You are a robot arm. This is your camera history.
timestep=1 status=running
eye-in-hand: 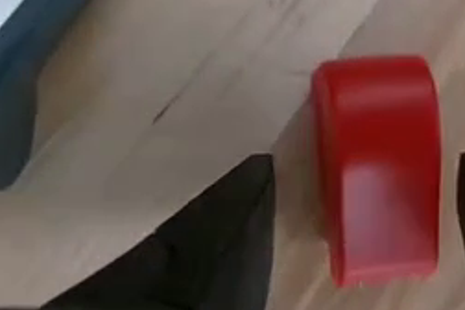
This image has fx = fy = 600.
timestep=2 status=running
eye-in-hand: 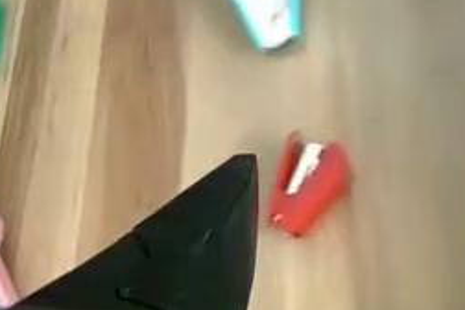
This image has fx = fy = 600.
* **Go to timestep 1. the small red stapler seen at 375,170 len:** 1.5 inches
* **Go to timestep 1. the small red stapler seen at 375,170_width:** 0.8 inches
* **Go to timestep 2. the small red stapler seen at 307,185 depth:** 9.2 inches
